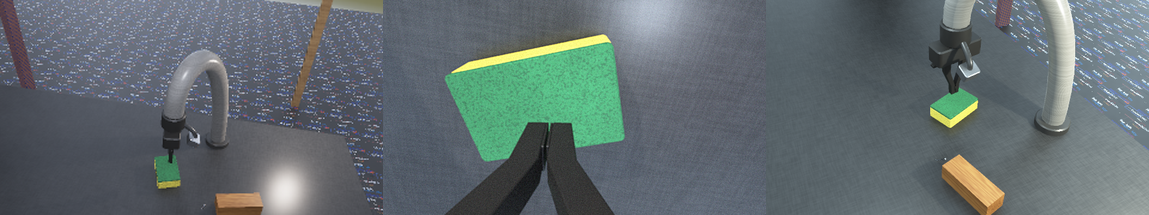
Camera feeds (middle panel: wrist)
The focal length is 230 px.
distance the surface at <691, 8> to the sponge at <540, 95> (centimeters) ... 12.0
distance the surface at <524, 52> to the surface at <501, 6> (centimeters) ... 3.5
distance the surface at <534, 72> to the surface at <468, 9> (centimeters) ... 7.0
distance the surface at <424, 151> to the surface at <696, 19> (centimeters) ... 25.6
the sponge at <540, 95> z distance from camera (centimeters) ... 14.9
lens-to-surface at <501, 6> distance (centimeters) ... 15.8
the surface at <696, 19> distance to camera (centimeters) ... 15.9
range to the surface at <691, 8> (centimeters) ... 15.6
